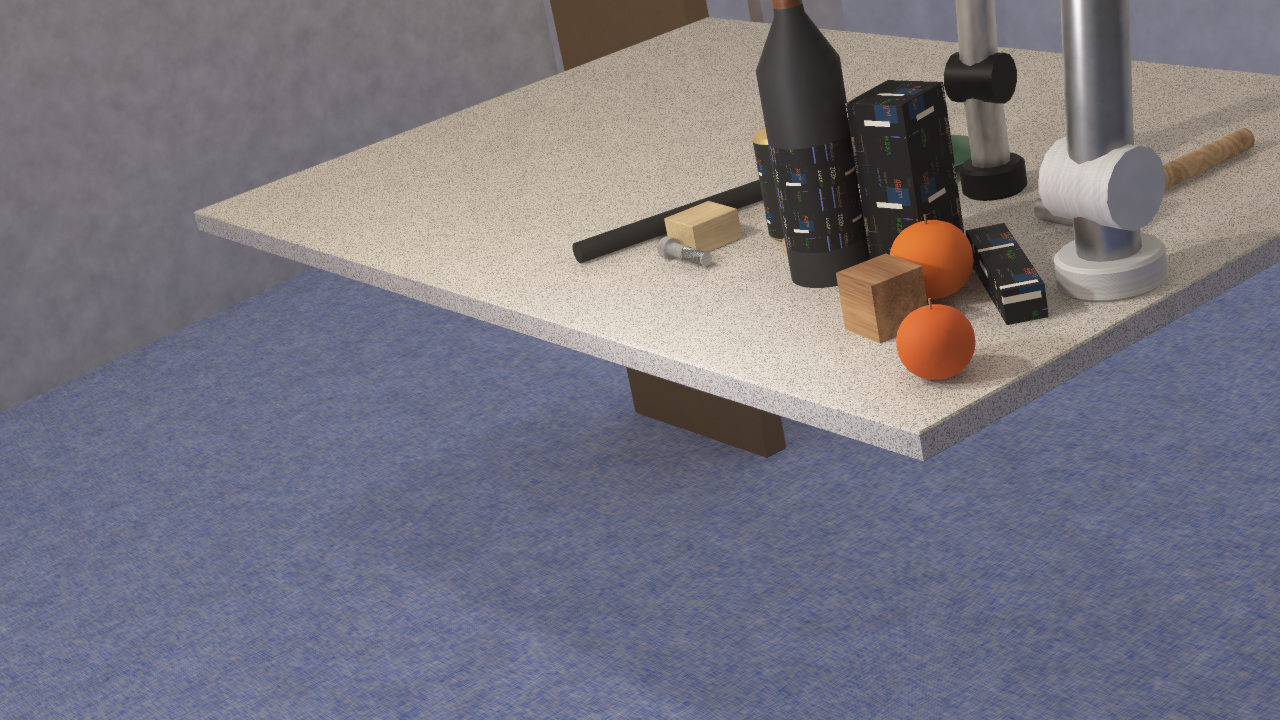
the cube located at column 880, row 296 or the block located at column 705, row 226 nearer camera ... the cube
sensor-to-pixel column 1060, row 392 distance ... 403 cm
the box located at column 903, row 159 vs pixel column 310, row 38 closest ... the box located at column 903, row 159
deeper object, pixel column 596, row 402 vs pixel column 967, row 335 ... pixel column 596, row 402
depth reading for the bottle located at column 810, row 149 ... 216 cm
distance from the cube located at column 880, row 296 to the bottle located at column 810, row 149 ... 21 cm
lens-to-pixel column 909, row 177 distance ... 214 cm
